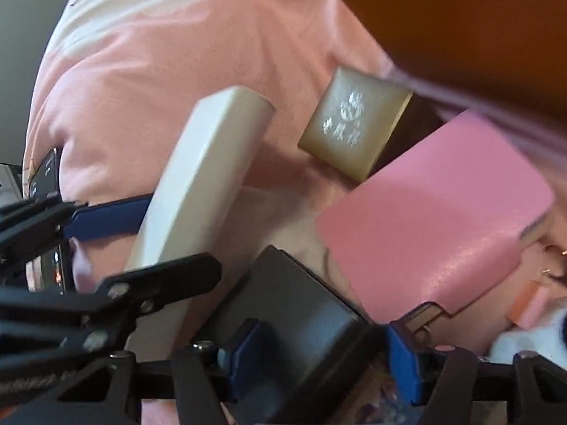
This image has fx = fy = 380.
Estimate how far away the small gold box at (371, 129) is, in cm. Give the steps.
Actual size ≈ 6.0 cm
Edges: (344, 177), (397, 83)
Size in the image = √((397 − 344)² + (177 − 83)²) = 108 px
Distance from the camera = focal length × actual size / size in the image = 380 × 6.0 / 108 = 21.1 cm
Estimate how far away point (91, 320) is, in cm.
11.5
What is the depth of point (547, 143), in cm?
18.1
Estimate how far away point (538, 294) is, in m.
0.154
